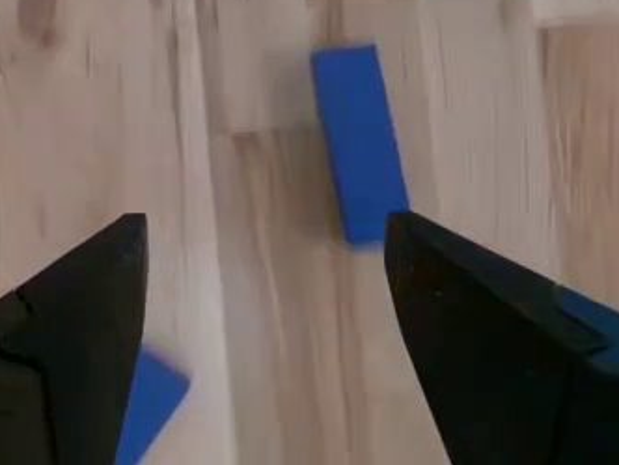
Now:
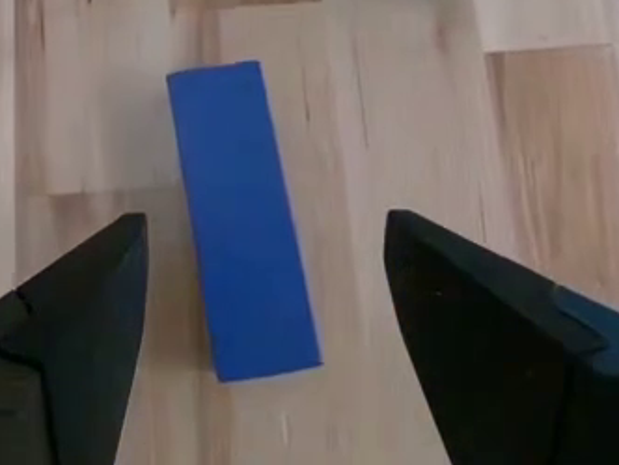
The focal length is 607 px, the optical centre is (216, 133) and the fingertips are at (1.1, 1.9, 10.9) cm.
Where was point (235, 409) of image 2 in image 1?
[357, 265]
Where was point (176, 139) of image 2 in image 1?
[316, 96]
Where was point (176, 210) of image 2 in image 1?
[317, 142]
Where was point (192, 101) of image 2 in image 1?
[330, 76]
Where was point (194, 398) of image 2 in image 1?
[332, 261]
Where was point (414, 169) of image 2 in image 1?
[480, 113]
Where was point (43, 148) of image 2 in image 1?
[223, 100]
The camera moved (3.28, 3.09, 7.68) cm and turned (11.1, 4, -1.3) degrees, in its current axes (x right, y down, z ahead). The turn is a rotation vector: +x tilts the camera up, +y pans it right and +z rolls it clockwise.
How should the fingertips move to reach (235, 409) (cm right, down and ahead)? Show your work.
Match in image 1: (357, 265)
Lens distortion: small
Without the rotation = (357, 265) rotated by (-11.1, -4, 1.3) degrees = (316, 395)
Disparity in x = 316 - 235 = 81 px
Pixels from centre = 316 - 216 = 100 px
Depth = (focal length * move right - pixels from centre * move ahead) / disparity = (607 * 3.28 - 100 * 7.68) / 81 = (1990.96 - 768) / 81 = 1222.96 / 81 = 15.1 cm
Right of the camera = (x - centre x) * depth / focal length = (235 - 216) * 15.1 / 607 = 0.5 cm
Down from the camera = (y - centre y) * depth / focal length = (409 - 133) * 15.1 / 607 = 6.9 cm
From the fingertips = (right, down, depth) - fingertips = (0.5, 6.9, 15.1) - (1.1, 1.9, 10.9) = (-0.6, 5.0, 4.2) cm
Would closing now pinch that exact spot? no
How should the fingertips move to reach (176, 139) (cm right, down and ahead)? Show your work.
Match in image 1: (316, 96)
Lens distortion: small
Without the rotation = (316, 96) rotated by (-11.1, -4, 1.3) degrees = (273, 216)
Disparity in x = 273 - 176 = 97 px
Pixels from centre = 273 - 216 = 57 px
Depth = (focal length * move right - pixels from centre * move ahead) / disparity = (607 * 3.28 - 57 * 7.68) / 97 = (1990.96 - 437.76) / 97 = 1553.2 / 97 = 16.0 cm
Right of the camera = (x - centre x) * depth / focal length = (176 - 216) * 16.0 / 607 = -1.1 cm
Down from the camera = (y - centre y) * depth / focal length = (139 - 133) * 16.0 / 607 = 0.2 cm
From the fingertips = (right, down, depth) - fingertips = (-1.1, 0.2, 16.0) - (1.1, 1.9, 10.9) = (-2.2, -1.7, 5.1) cm
Would closing now pinch that exact spot? no
